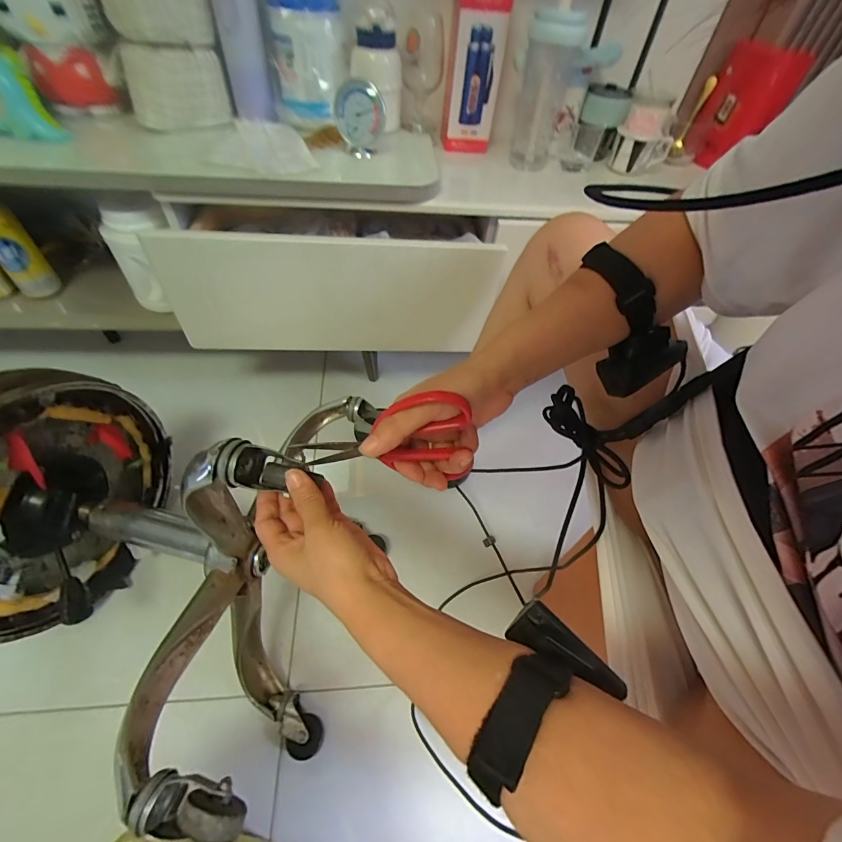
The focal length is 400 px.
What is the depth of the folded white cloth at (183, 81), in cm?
61.1
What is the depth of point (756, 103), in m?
0.746
